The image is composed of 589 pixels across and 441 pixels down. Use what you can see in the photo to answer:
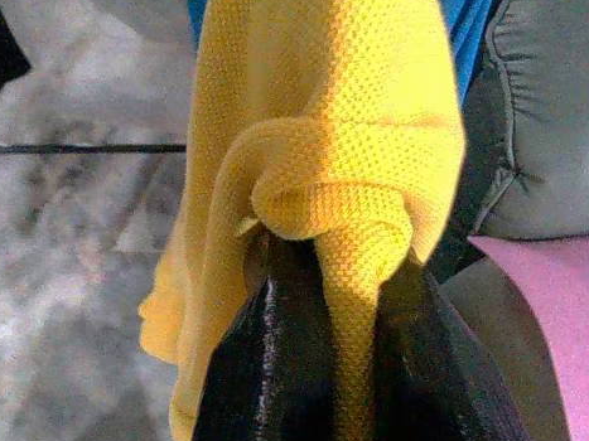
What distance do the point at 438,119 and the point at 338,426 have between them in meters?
0.049

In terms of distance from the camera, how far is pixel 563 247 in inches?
15.56

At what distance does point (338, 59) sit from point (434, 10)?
2.2 cm

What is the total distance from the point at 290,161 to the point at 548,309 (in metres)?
0.341

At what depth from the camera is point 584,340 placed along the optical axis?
0.339 meters

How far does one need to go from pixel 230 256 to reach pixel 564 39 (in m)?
0.412

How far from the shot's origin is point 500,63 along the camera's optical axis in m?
0.439

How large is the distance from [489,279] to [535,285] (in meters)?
0.055

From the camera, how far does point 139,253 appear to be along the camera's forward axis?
2.800 ft

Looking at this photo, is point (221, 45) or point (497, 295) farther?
point (497, 295)

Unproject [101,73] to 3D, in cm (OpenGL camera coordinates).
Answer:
(-43.7, 33.2, -114.2)

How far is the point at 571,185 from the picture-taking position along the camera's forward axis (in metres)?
0.390

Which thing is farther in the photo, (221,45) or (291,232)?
(221,45)

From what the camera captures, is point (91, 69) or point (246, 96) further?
point (91, 69)

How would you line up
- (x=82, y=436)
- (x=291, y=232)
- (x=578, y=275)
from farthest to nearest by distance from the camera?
(x=82, y=436), (x=578, y=275), (x=291, y=232)

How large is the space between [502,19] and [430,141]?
1.436 feet

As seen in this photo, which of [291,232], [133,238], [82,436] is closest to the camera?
[291,232]

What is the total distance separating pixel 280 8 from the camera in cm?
8.1

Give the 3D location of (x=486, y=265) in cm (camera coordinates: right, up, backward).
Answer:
(16.2, -3.8, -42.8)

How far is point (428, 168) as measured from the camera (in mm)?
76

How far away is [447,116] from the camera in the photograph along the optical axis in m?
0.083

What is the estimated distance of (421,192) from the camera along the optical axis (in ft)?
0.249

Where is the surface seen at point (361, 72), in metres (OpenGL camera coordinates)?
(0.009, 0.021, -0.071)
